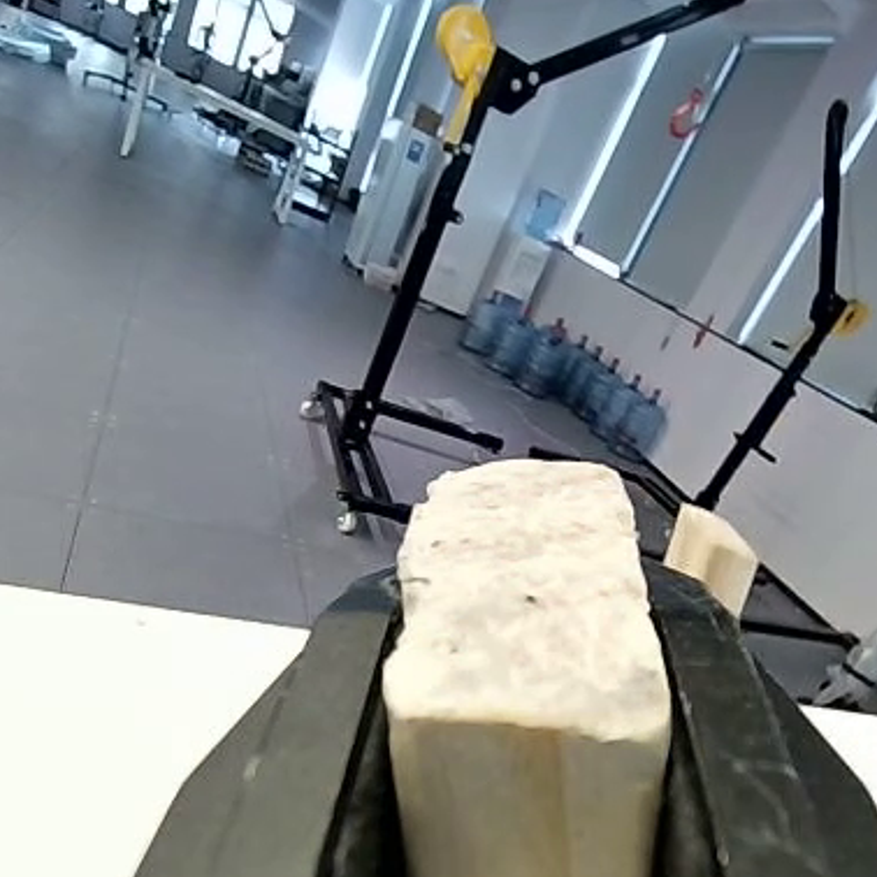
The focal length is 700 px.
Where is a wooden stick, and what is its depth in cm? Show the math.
Position in the image: (525, 676)
Edges: (390, 741), (669, 741)
Span in pixels = 669 − 390 = 279 px
True span ≈ 2.4 cm
Depth = focal length × true span / span in pixels = 700 × 2.4 / 279 = 6.0 cm
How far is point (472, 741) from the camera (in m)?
0.060
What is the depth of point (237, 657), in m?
0.423
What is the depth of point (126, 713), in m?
0.358
